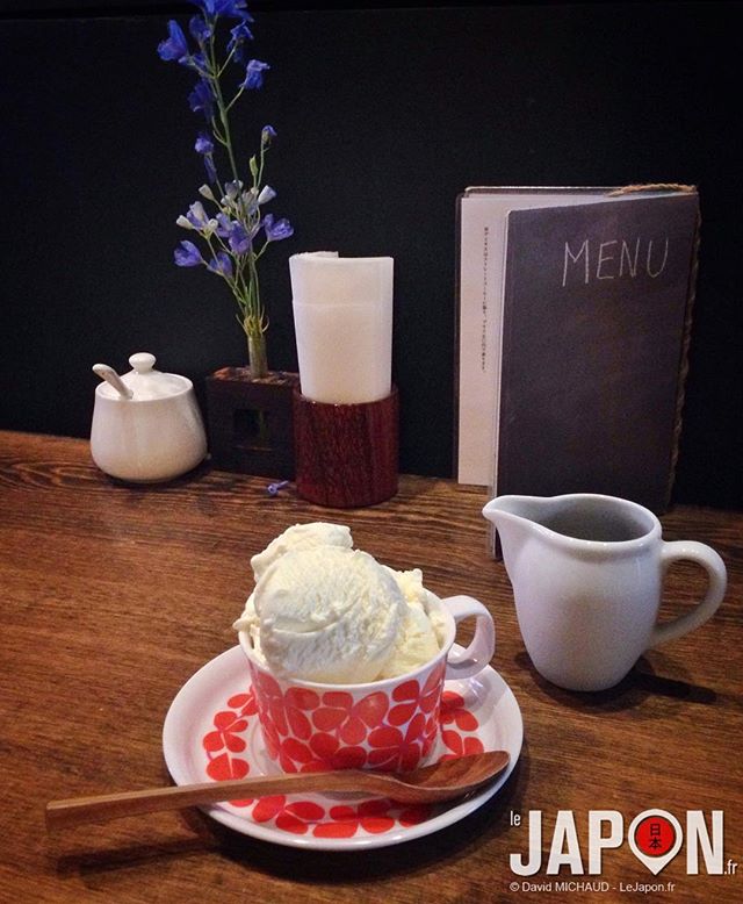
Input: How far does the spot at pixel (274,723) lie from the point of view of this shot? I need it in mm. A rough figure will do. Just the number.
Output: 487
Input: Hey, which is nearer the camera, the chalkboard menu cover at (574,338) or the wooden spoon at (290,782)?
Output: wooden spoon
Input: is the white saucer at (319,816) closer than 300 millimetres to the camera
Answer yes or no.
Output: No.
